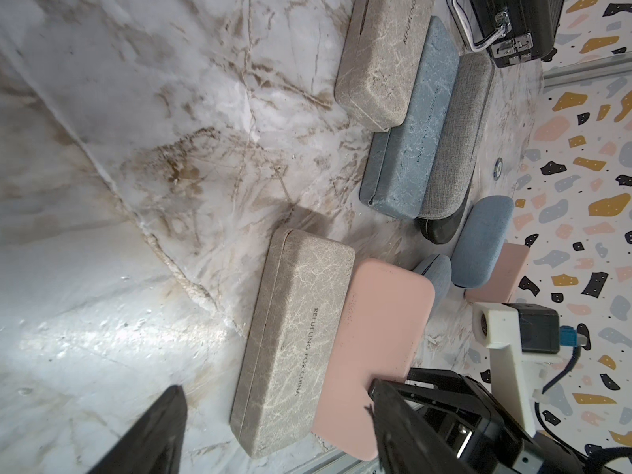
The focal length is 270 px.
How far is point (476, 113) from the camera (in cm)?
26.0
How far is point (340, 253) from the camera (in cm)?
20.5
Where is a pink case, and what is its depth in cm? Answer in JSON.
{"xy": [373, 349], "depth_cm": 23.2}
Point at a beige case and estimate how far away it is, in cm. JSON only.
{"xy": [294, 337], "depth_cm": 19.1}
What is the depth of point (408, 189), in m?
0.254
